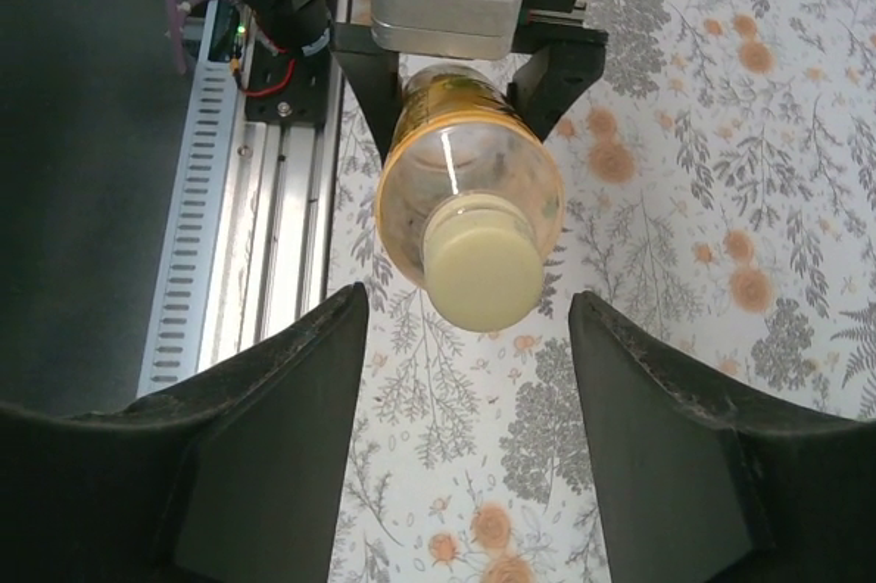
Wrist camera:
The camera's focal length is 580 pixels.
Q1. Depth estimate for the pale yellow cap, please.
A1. 14.2 centimeters.

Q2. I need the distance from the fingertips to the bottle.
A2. 2.7 centimeters.

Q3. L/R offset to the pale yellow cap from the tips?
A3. Right by 0.4 centimeters.

